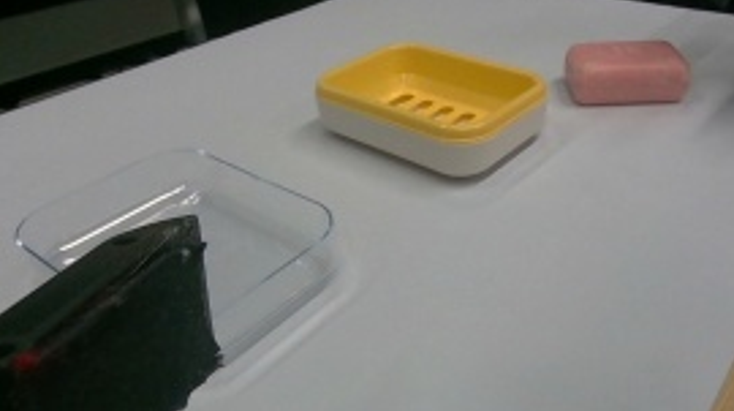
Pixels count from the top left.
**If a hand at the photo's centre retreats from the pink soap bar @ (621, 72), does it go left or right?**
left

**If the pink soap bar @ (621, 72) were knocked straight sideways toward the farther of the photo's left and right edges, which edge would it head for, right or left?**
left

